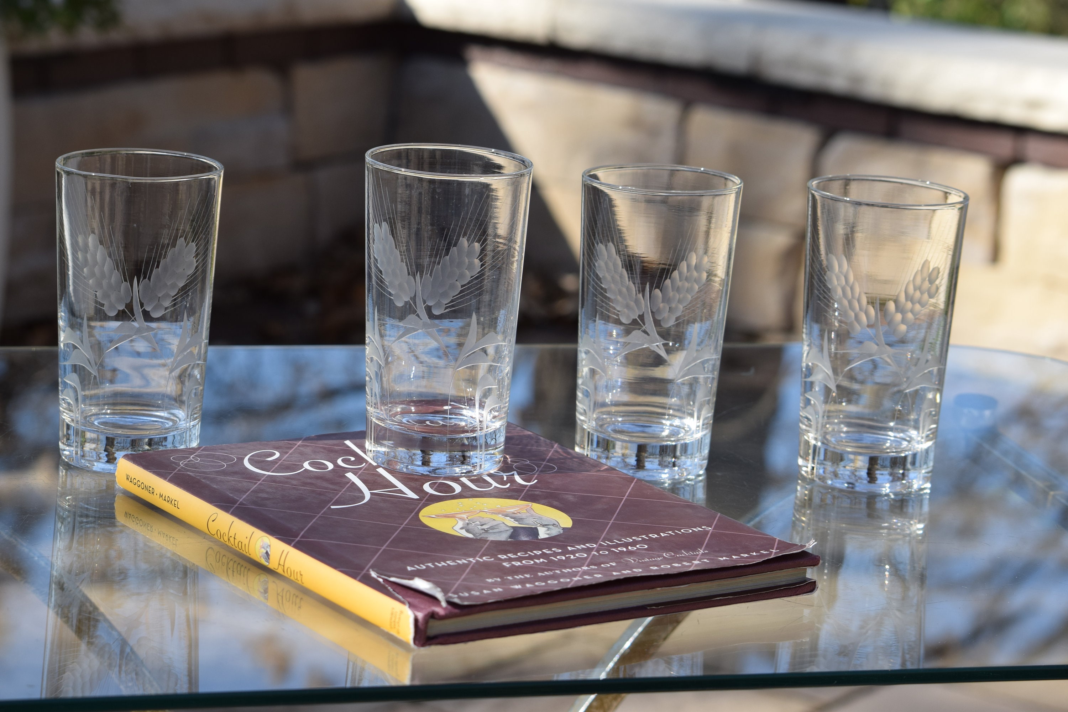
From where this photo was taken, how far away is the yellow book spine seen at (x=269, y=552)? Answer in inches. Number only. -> 27.8
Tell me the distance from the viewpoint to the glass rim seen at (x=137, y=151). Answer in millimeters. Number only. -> 806
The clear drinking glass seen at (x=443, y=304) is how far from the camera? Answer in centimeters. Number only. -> 75.2
